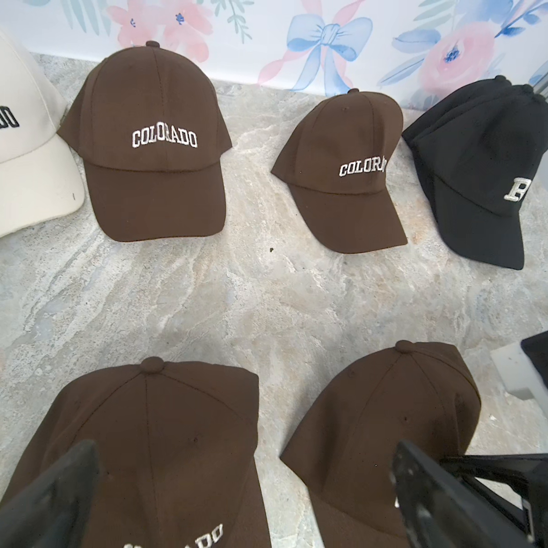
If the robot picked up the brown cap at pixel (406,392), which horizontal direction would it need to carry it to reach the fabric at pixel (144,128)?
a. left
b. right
a
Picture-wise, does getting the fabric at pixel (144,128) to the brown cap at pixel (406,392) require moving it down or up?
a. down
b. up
a
